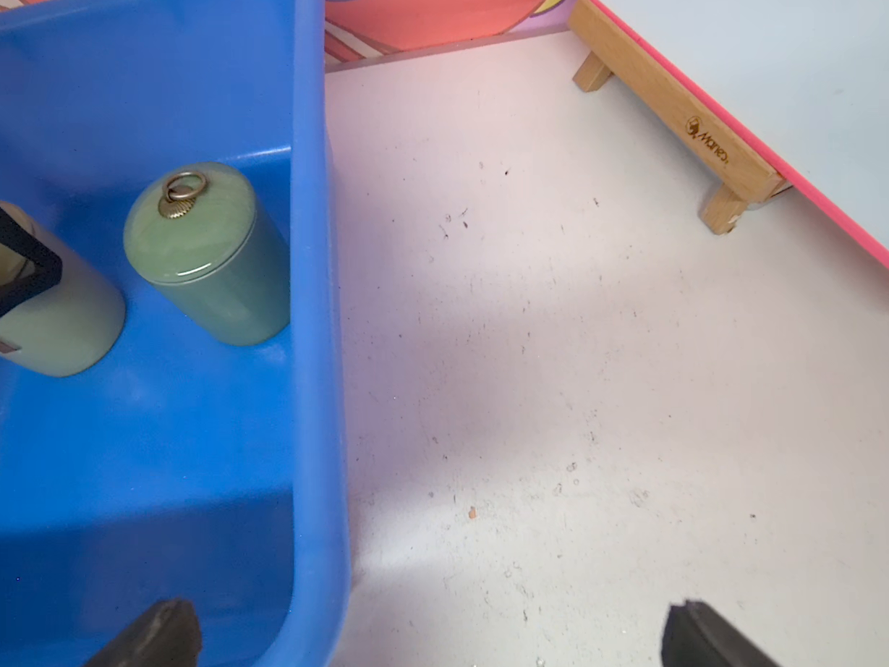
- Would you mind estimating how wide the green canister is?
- 2.9 inches
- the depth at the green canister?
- 10.8 inches
